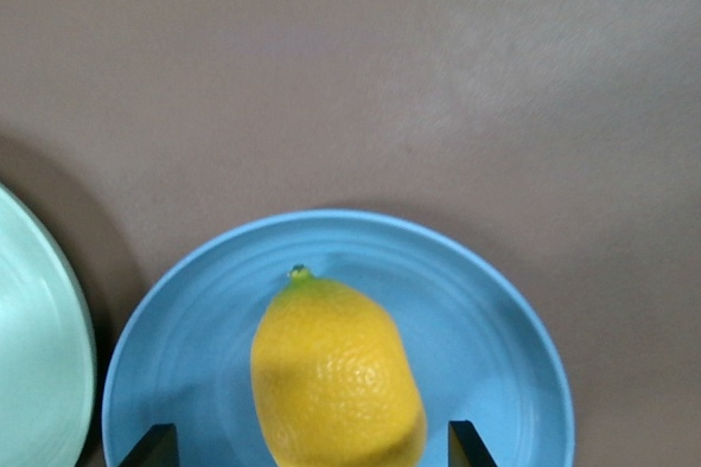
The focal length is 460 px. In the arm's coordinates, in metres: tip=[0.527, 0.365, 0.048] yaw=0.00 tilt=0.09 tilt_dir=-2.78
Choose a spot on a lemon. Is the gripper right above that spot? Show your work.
Lemon: pixel (335, 390)
Where the gripper would land: (314, 428)
Error right in the image ≈ 0.009 m
Error up in the image ≈ 0.018 m
Image right, in the arm's axes = (cos(yaw), sin(yaw)) = (cos(0.00), sin(0.00)) = (1.000, 0.000)
Image up, in the arm's axes = (-sin(yaw), cos(yaw)) = (0.000, 1.000)
Move = error right × image right + error up × image up = 0.009 × (1.000, 0.000) + 0.018 × (0.000, 1.000) = (0.009, 0.018) m
New position = tip + move = (0.527, 0.365) + (0.009, 0.018) = (0.536, 0.383) m
Length of the move = √(0.009² + 0.018²) = 0.02012 m
Lined up (within 0.02 m)? 0.02012 ≥ 0.02, so no
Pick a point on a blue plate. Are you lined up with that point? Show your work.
Blue plate: pixel (485, 363)
Where the gripper would land: (314, 428)
Error right in the image ≈ 0.069 m
Error up in the image ≈ 0.010 m
Image right, in the arm's axes = (cos(yaw), sin(yaw)) = (cos(0.00), sin(0.00)) = (1.000, 0.000)
Image up, in the arm's axes = (-sin(yaw), cos(yaw)) = (0.000, 1.000)
Move = error right × image right + error up × image up = 0.069 × (1.000, 0.000) + 0.010 × (0.000, 1.000) = (0.069, 0.010) m
New position = tip + move = (0.527, 0.365) + (0.069, 0.010) = (0.596, 0.375) m
Length of the move = √(0.069² + 0.010²) = 0.070 m
Lined up (within 0.02 m)? 0.070 ≥ 0.02, so no
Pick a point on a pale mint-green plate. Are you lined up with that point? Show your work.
Pale mint-green plate: pixel (29, 354)
Where the gripper would land: (314, 428)
Error right in the image ≈ -0.135 m
Error up in the image ≈ 0.012 m
Image right, in the arm's axes = (cos(yaw), sin(yaw)) = (cos(0.00), sin(0.00)) = (1.000, 0.000)
Image up, in the arm's axes = (-sin(yaw), cos(yaw)) = (0.000, 1.000)
Move = error right × image right + error up × image up = -0.135 × (1.000, 0.000) + 0.012 × (0.000, 1.000) = (-0.135, 0.012) m
New position = tip + move = (0.527, 0.365) + (-0.135, 0.012) = (0.392, 0.377) m
Length of the move = √((-0.135)² + 0.012²) = 0.136 m
Lined up (within 0.02 m)? 0.136 ≥ 0.02, so no
